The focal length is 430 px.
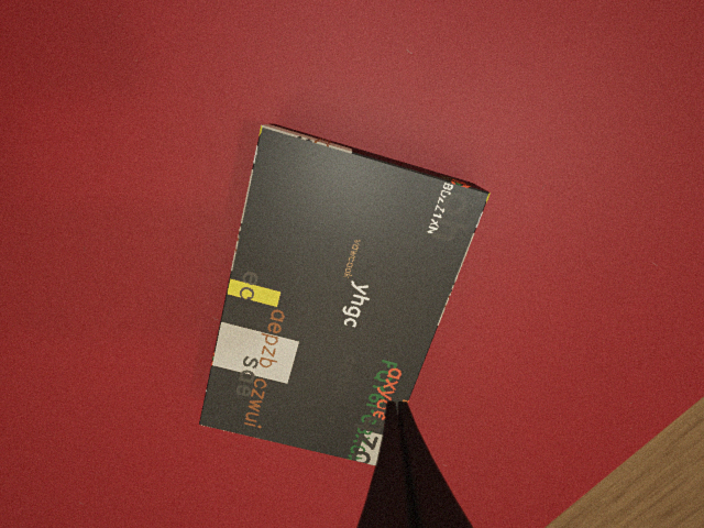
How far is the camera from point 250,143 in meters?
0.225

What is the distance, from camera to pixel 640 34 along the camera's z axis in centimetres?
20.7

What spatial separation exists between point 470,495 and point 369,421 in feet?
0.390

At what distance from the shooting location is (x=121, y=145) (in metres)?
0.225

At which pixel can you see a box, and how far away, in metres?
(333, 292), 0.216 metres

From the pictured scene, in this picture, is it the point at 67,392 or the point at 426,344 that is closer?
the point at 426,344

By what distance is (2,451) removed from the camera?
29.0cm

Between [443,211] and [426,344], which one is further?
[426,344]

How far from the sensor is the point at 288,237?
20.7 centimetres

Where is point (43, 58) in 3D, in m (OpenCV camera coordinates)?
(-0.151, -0.100, 0.212)

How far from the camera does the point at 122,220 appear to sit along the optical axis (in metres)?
0.238

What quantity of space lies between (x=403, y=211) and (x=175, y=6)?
0.145m

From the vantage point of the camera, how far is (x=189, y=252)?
244 mm

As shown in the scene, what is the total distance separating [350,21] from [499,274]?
154 mm

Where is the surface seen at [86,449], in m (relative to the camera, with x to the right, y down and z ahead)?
(-0.177, 0.124, 0.289)

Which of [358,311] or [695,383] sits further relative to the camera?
[695,383]

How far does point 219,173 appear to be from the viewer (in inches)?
9.04

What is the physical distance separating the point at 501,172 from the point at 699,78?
103 millimetres
